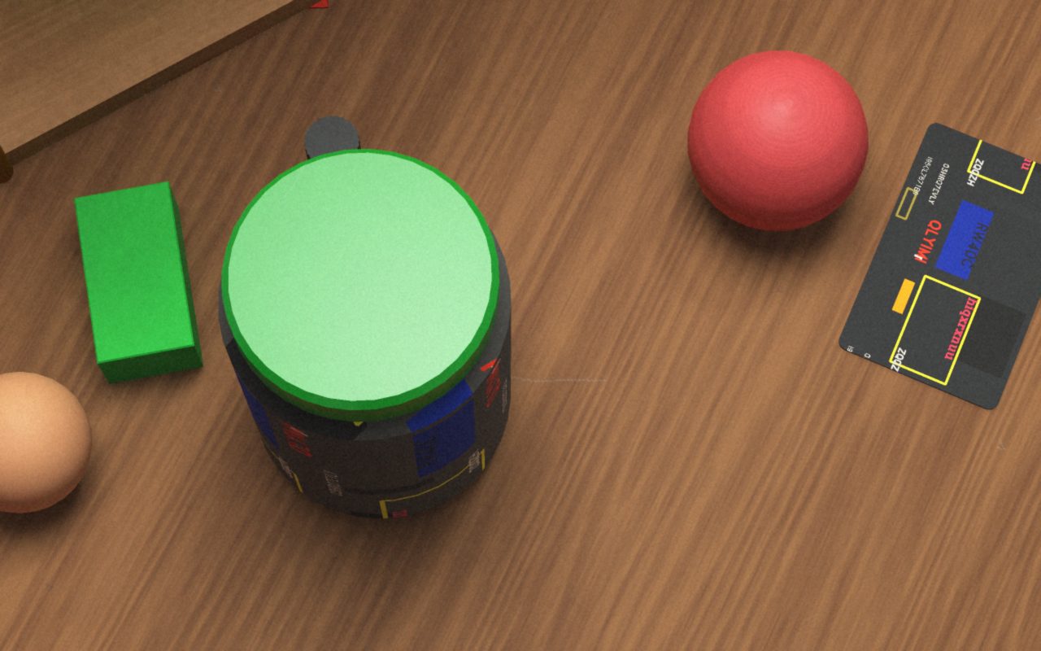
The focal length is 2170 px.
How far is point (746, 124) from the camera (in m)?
0.66
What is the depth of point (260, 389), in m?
0.58
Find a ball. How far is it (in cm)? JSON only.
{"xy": [777, 140], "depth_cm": 65.6}
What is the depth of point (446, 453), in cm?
62.0
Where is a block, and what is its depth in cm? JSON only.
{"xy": [137, 282], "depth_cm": 67.4}
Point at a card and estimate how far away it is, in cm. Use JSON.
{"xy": [954, 269], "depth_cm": 70.0}
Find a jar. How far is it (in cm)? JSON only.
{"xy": [370, 331], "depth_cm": 57.1}
